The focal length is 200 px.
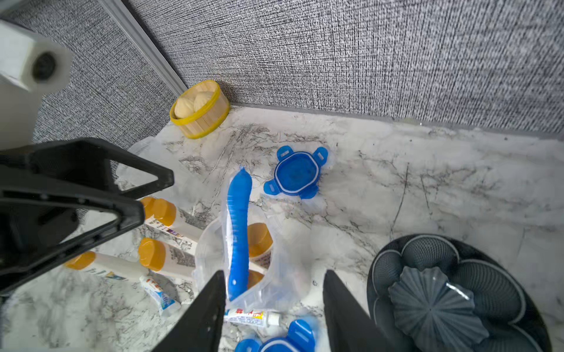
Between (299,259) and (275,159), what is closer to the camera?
(299,259)

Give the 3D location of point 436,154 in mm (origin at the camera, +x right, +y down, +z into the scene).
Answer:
(243, -23, 296)

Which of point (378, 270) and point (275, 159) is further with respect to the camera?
point (275, 159)

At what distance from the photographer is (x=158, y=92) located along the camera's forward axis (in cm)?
71.1

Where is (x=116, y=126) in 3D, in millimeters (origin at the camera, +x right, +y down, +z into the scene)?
(-515, -133, 640)

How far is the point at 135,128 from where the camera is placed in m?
0.684

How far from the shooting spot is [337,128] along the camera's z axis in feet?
1.291

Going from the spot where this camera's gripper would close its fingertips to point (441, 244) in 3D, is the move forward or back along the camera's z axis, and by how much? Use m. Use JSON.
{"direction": "forward", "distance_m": 0.096}

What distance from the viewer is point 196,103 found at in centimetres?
54.1

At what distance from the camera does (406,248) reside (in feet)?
0.676

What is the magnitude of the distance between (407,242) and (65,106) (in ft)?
2.713

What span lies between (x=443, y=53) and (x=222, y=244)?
13.63 inches

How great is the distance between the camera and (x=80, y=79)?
552 mm

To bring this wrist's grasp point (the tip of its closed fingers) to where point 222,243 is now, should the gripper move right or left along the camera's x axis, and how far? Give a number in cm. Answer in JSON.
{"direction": "left", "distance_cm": 5.1}

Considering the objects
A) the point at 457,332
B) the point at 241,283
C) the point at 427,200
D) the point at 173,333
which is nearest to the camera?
the point at 173,333

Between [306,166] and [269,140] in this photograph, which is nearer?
[306,166]

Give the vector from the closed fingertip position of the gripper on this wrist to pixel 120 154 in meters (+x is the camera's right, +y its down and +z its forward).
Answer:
(-0.133, -0.064, 0.074)

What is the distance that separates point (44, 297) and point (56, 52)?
593mm

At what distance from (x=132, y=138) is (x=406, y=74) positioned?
0.795m

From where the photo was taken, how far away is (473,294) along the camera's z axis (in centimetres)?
18.3

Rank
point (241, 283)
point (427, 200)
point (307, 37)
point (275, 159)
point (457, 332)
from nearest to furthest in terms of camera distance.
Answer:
point (241, 283) < point (457, 332) < point (427, 200) < point (307, 37) < point (275, 159)

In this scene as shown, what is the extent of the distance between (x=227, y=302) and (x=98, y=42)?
2.487 ft

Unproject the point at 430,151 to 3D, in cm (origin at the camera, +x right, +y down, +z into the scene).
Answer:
(23.8, -2.8, 30.2)

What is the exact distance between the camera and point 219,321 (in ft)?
0.279

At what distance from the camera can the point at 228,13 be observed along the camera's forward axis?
41.5 cm

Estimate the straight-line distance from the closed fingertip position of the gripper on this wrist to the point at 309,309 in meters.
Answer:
0.194

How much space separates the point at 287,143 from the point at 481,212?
30.8 centimetres
